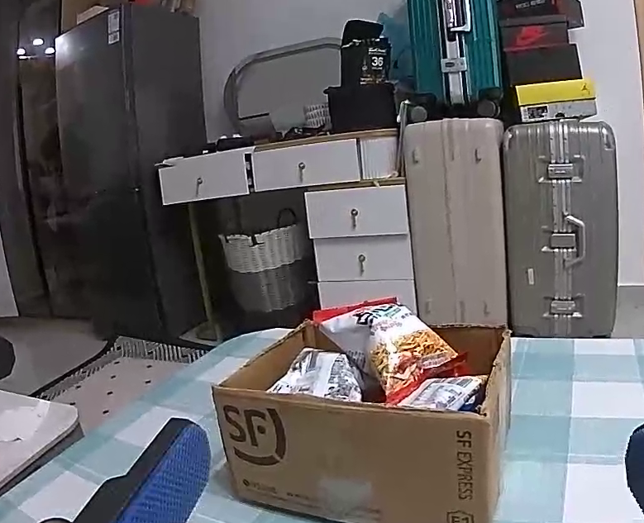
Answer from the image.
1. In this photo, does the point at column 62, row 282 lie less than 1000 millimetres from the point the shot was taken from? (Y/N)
N
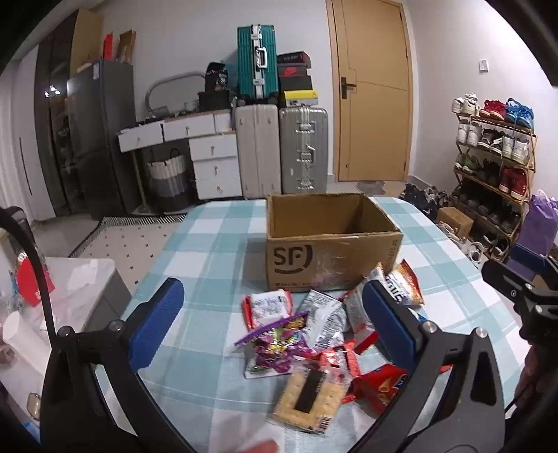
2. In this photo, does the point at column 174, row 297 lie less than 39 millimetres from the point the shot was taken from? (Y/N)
N
